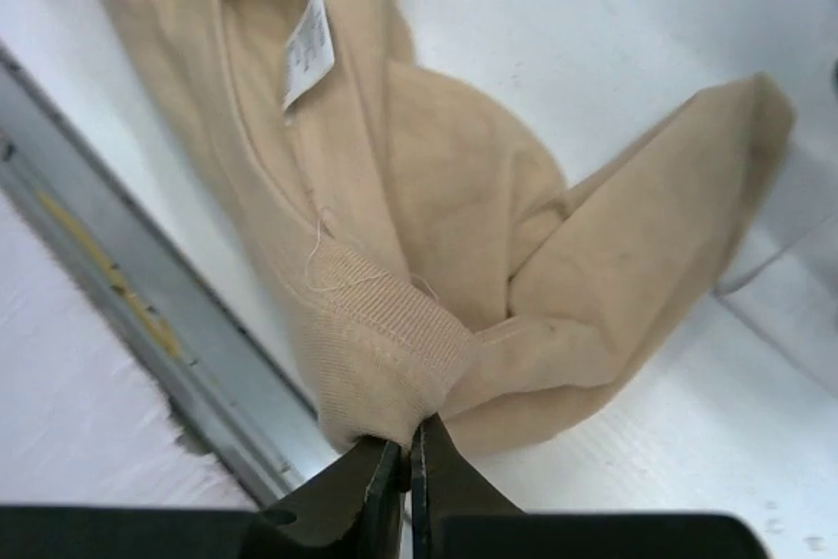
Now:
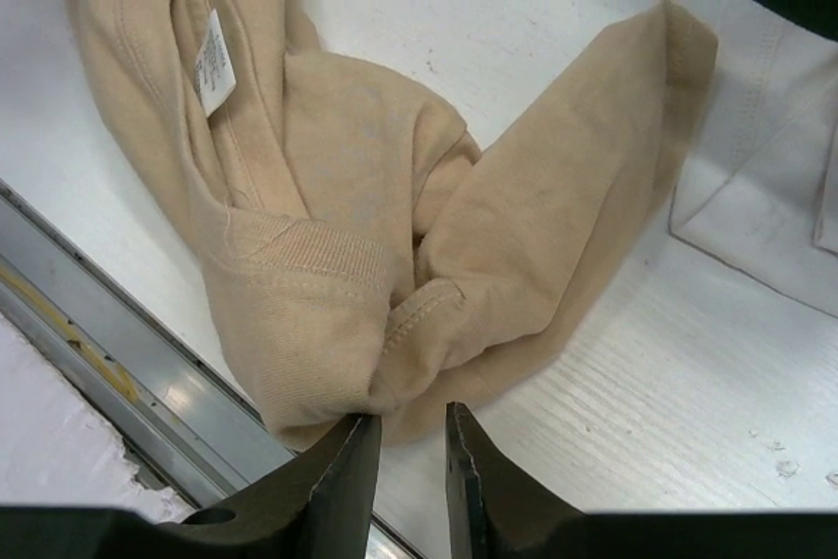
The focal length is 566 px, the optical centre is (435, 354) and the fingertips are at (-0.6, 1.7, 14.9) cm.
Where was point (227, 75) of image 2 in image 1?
[325, 55]
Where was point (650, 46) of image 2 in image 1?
[741, 120]
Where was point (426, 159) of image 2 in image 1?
[525, 210]
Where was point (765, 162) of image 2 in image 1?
[814, 243]
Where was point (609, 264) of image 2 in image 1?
[668, 326]
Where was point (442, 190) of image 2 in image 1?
[533, 240]
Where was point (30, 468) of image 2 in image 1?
[74, 414]
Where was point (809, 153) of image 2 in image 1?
out of view
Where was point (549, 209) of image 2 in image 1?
[628, 274]
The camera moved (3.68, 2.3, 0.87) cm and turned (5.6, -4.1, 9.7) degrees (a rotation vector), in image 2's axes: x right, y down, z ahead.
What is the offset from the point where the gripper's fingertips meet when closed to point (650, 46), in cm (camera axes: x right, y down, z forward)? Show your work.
In image 1: (741, 120)
Lens distortion: small
With the camera's turn undone = (741, 120) rotated by (-5.6, 4.1, -9.7) degrees = (742, 124)
Shift in x = 742 − 650 = 92 px
Pixels from centre = 742 − 435 = 307 px
Depth = (focal length × move right − pixels from centre × move ahead) / shift = (566 × 3.68 − 307 × 0.87) / 92 = (2082.88 − 267.09) / 92 = 1815.79 / 92 = 19.7 cm
Right of the camera ≈ 7.6 cm
Down from the camera ≈ -10.9 cm
Offset = (right, down, depth) − fingertips = (7.6, -10.9, 19.7) − (-0.6, 1.7, 14.9) = (8.2, -12.6, 4.8) cm
Between the fingers? no
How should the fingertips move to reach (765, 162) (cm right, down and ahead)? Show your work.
In image 1: (814, 243)
Lens distortion: small
With the camera's turn undone = (814, 243) rotated by (-5.6, 4.1, -9.7) degrees = (846, 228)
Shift in x = 846 − 765 = 81 px
Pixels from centre = 846 − 435 = 411 px
Depth = (focal length × move right − pixels from centre × move ahead) / shift = (566 × 3.68 − 411 × 0.87) / 81 = (2082.88 − 357.57) / 81 = 1725.31 / 81 = 21.3 cm
Right of the camera ≈ 12.6 cm
Down from the camera ≈ -7.3 cm
Offset = (right, down, depth) − fingertips = (12.6, -7.3, 21.3) − (-0.6, 1.7, 14.9) = (13.2, -9.0, 6.4) cm
Between the fingers? no
